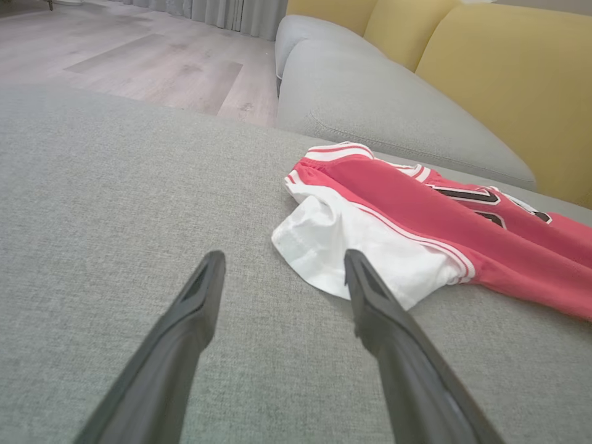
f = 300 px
Operator: depth of pixel (442, 194)
Tell me briefly.
Robot: It's 24.0 centimetres away.
Operator: Pick the farther one: pixel (119, 82) or pixel (344, 18). Tell me briefly.
Robot: It would be pixel (344, 18).
Operator: Is it the case that pixel (79, 303) is closer to the camera than pixel (345, 33)? Reply YES or NO.
Robot: YES.
Operator: What distance separates pixel (373, 249) from the camera? Tell me briefly.
Robot: I'd estimate 18.8 centimetres.
Operator: What is the depth value of pixel (306, 50)? Tell me briefly.
Robot: Maybe 115.8 centimetres.
